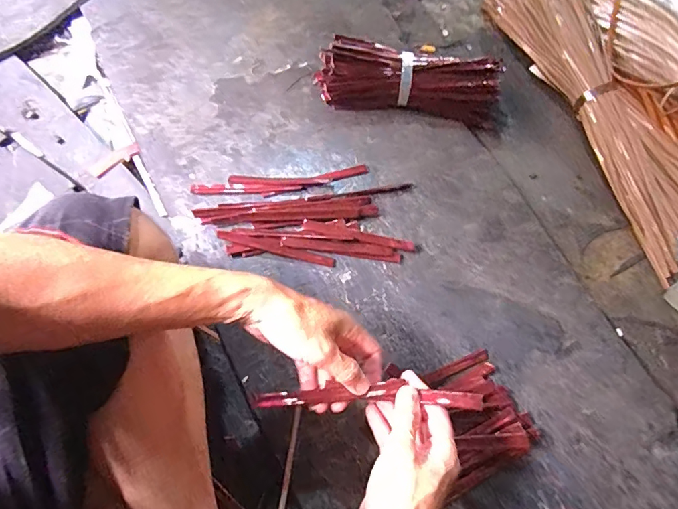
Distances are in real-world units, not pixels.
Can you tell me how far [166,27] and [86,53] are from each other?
0.130 meters

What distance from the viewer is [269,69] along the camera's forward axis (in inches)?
26.72

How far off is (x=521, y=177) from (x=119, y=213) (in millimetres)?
517

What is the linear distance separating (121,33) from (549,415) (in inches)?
30.61

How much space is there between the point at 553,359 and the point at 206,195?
477mm

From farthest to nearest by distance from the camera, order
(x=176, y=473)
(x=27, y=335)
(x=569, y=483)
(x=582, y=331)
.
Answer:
1. (x=582, y=331)
2. (x=569, y=483)
3. (x=176, y=473)
4. (x=27, y=335)

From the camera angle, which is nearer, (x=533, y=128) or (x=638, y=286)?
(x=638, y=286)

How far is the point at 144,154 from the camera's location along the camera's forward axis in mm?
624

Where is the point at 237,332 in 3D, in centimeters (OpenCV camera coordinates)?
(-12.3, 9.4, 55.3)

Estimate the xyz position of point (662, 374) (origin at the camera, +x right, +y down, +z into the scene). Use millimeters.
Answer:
(386, 143, 546)

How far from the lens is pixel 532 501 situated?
488 millimetres

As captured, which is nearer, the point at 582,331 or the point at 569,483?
the point at 569,483

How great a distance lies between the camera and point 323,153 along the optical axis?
0.638 m

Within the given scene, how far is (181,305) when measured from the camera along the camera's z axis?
352 mm

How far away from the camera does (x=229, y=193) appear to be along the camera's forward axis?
601mm

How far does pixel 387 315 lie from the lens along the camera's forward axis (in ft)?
1.839

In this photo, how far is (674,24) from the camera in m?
0.691

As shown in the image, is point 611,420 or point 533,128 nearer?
point 611,420

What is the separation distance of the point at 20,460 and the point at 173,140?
0.424 meters

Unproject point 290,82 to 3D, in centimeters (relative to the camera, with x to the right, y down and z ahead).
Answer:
(-7.2, -25.3, 67.5)

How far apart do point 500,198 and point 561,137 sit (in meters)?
0.182

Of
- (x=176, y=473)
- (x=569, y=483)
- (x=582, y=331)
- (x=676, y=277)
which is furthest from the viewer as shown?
(x=676, y=277)

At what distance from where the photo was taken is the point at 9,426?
35.9 centimetres
